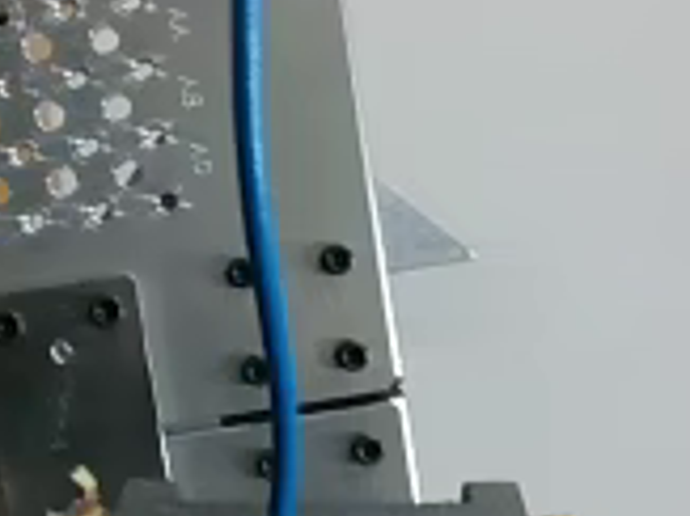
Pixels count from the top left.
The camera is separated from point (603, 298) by 428 millimeters.
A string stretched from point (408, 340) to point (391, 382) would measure 30 millimeters.
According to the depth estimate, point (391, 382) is 395 millimeters from the camera.
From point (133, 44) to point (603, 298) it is 173 millimeters.
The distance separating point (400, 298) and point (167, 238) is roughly 81 millimeters.
